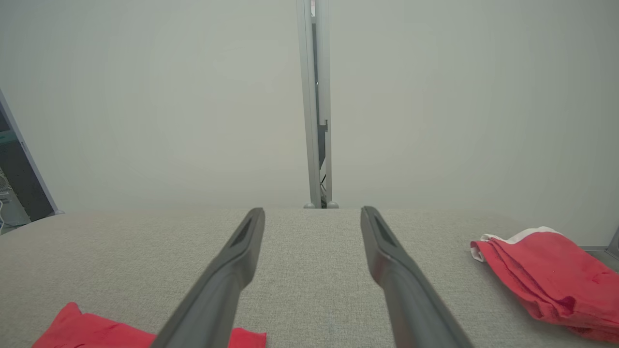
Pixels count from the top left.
### How much distance separates the camera from point (x=420, y=101)?
(A) 635 millimetres
(B) 1212 millimetres
A

### Tell me the distance from the viewpoint to point (x=466, y=22).
(A) 554 millimetres
(B) 994 millimetres
(C) 309 millimetres
(D) 172 millimetres
A

### So how far away from us is point (x=255, y=149) in this picture?
(A) 378 millimetres
(B) 2754 millimetres
(C) 733 millimetres
(D) 1420 millimetres
C

